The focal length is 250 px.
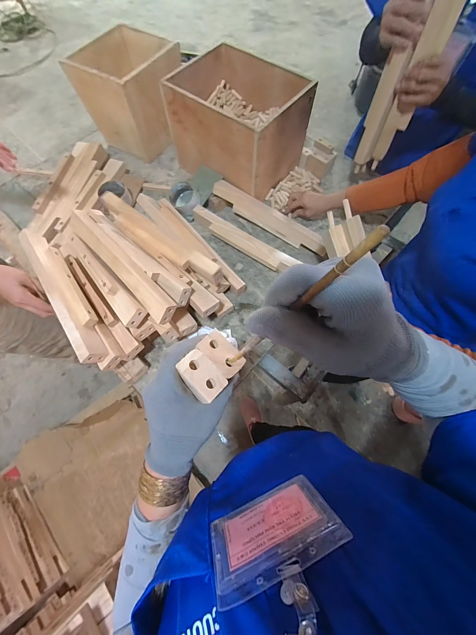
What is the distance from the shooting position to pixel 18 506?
1.013 m

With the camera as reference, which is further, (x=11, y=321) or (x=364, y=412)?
(x=364, y=412)

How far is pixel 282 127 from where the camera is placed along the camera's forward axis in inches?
25.36

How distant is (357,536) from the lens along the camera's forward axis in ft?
0.644

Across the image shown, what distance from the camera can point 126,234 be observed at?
0.623m

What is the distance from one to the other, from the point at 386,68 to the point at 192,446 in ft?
2.808

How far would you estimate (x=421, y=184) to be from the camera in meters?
0.557

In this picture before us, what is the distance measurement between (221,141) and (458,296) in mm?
654

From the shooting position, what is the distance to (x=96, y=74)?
26.45 inches

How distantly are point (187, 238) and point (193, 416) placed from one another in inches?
20.83

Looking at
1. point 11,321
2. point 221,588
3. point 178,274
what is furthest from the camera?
point 11,321

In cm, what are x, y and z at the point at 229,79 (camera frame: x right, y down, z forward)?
(-2.9, -76.4, 80.4)

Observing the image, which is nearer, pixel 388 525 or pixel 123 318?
pixel 388 525

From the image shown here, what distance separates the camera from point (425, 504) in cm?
20.3

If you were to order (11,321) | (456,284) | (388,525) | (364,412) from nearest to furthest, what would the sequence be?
(388,525)
(456,284)
(11,321)
(364,412)

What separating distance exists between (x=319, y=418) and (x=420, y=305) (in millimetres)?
969

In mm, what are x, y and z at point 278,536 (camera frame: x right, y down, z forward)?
(31, 171, 196)

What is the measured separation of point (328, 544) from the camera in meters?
0.177

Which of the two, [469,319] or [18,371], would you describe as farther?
[18,371]

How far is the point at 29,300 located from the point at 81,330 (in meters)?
0.150

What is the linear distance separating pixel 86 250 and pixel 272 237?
0.483 metres

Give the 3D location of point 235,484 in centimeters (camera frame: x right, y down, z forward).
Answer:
(-0.3, 19.4, 29.1)

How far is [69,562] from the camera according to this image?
1.013 meters
